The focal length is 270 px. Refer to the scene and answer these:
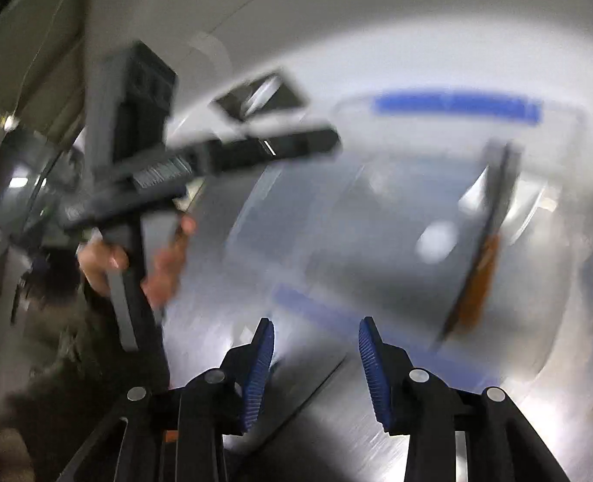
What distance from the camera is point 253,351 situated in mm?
89

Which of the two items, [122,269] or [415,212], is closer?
[122,269]

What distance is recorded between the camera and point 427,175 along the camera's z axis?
182 millimetres

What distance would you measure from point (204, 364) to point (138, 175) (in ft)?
0.649

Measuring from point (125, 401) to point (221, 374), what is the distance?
0.111 feet

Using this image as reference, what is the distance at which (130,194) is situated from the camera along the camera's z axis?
10.2cm

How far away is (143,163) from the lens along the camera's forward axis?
9.6 centimetres

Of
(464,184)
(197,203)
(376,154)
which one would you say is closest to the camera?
(464,184)

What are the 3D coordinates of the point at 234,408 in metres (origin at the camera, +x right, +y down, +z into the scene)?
(-0.018, 0.046, 0.062)

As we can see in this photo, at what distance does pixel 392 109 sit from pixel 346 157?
7.4cm

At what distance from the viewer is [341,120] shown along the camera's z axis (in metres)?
0.269

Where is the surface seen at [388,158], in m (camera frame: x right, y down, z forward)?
(0.077, -0.071, 0.210)

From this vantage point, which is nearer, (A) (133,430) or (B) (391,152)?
(A) (133,430)

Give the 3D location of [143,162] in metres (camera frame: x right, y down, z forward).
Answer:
(-0.065, -0.034, 0.096)

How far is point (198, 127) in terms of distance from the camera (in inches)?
23.17

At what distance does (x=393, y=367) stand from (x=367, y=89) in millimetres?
292

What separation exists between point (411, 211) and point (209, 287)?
0.214 meters

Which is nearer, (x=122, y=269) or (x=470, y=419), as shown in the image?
(x=470, y=419)

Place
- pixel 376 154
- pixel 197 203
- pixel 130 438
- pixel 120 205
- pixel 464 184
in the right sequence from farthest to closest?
1. pixel 197 203
2. pixel 376 154
3. pixel 464 184
4. pixel 120 205
5. pixel 130 438

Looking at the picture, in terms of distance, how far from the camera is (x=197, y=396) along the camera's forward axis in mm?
62

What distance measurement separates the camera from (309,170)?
0.862 ft

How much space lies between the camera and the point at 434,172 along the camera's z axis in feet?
0.588
